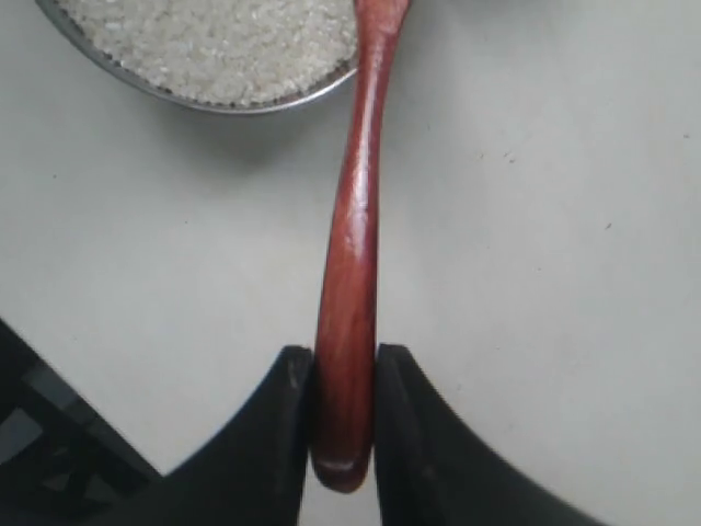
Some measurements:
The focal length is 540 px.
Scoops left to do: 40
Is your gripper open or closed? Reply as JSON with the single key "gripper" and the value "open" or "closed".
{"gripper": "closed"}
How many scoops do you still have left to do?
40 scoops
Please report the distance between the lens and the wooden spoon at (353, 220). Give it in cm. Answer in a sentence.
The image puts the wooden spoon at (353, 220) at a depth of 11 centimetres.
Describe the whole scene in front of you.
My black gripper fingers are holding the end of a glossy reddish-brown wooden utensil above a pale surface. A round metal dish of small white grains that look like rice sits at the upper left. A few tiny dark specks are scattered on the surface, and a dark area shows at the lower left.
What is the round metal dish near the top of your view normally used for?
It is normally used for holding food or ingredients.
